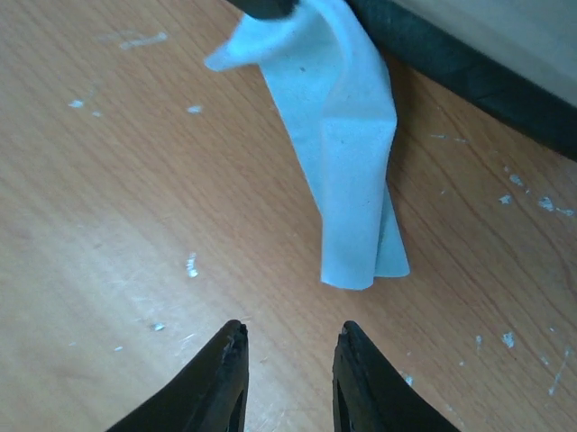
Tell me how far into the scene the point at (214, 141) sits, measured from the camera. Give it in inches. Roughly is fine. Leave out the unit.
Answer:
6
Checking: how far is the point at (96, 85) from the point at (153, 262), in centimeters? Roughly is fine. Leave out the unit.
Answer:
8
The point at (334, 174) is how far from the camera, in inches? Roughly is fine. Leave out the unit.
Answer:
5
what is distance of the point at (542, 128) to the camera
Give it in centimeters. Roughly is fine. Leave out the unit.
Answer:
10
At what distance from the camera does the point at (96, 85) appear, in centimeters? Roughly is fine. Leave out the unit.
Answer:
16
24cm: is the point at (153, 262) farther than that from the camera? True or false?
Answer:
False
